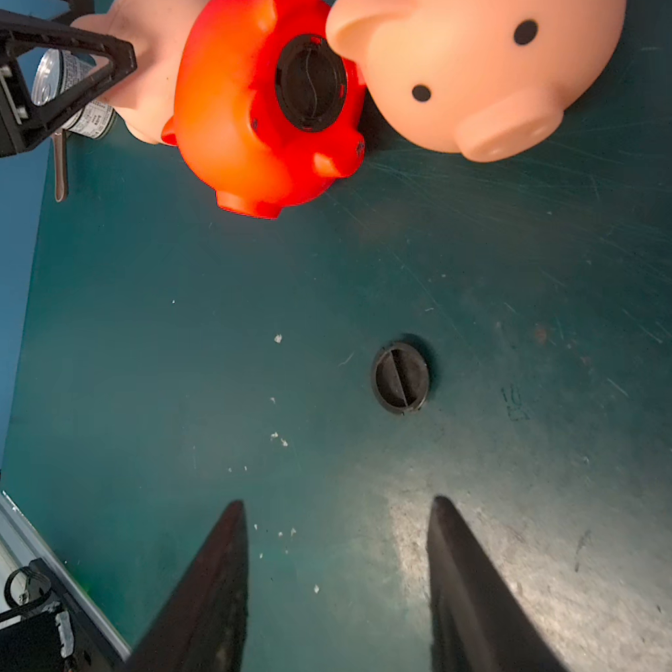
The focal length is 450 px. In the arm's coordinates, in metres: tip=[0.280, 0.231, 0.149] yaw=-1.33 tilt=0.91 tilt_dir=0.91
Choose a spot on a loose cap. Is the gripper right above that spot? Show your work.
Loose cap: at (401, 377)
Going straight down, the gripper lands at: (521, 454)
Offset right in the image ≈ -0.058 m
Offset up in the image ≈ 0.032 m
Image right, in the arm's axes = (cos(yaw), sin(yaw)) = (cos(-1.33), sin(-1.33)) = (0.238, -0.971)
Image up, in the arm's axes = (-sin(yaw), cos(yaw)) = (0.971, 0.238)
Move = offset right × image right + offset up × image up = -0.058 × (0.238, -0.971) + 0.032 × (0.971, 0.238) = (0.017, 0.064) m
Target = tip + move = (0.280, 0.231) + (0.017, 0.064) = (0.297, 0.295) m
Distance to move = √(0.017² + 0.064²) = 0.066 m
Lined up (within 0.02 m)? 0.066 ≥ 0.02, so no
